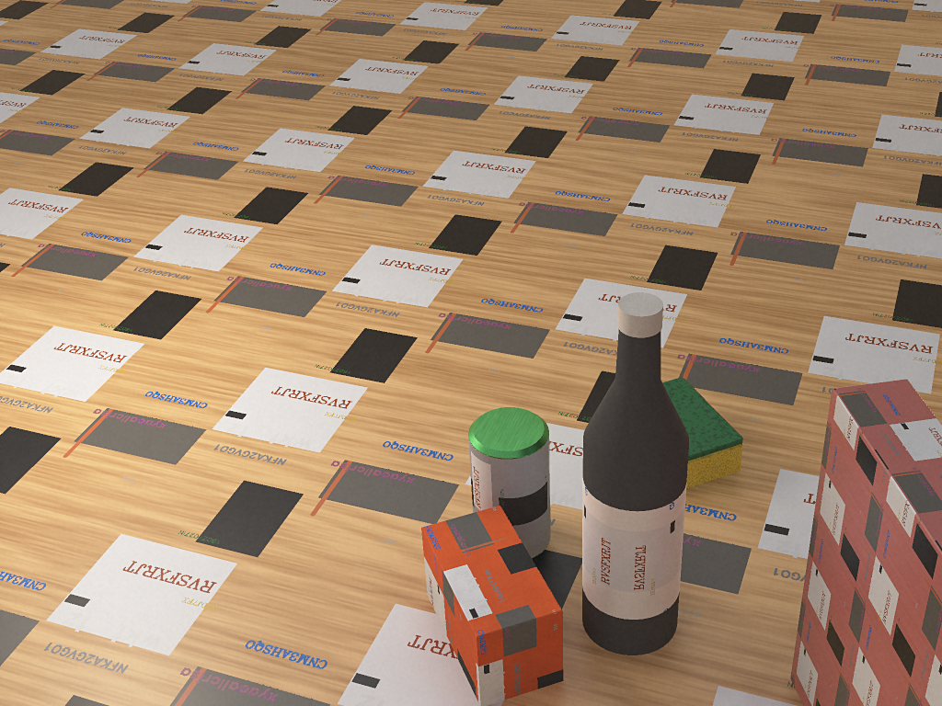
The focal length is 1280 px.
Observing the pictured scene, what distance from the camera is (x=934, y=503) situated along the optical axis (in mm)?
723

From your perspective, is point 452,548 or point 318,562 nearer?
point 452,548

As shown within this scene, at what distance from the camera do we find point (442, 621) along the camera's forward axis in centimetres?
102.4

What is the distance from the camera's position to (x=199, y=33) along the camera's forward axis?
2.163 metres

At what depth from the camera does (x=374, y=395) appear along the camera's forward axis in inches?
50.93

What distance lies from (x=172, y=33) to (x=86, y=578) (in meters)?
1.312

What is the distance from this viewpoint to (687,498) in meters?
1.145

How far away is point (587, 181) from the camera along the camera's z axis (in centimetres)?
165.6

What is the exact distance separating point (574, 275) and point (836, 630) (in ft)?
2.222

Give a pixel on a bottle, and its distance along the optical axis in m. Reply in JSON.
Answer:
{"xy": [634, 495], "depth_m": 0.904}

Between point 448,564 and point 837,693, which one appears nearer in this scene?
point 837,693

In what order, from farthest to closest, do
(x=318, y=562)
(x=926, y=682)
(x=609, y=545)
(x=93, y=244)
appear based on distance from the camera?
(x=93, y=244) > (x=318, y=562) > (x=609, y=545) > (x=926, y=682)

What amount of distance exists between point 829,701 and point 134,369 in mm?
792

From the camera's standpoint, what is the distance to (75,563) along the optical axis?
111.2 cm

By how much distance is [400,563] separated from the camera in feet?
3.586

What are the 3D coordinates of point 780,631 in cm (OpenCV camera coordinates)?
(24.4, 22.0, 101.1)

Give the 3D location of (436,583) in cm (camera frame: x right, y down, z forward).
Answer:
(-2.7, 18.2, 101.2)

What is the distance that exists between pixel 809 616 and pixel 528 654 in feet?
0.673
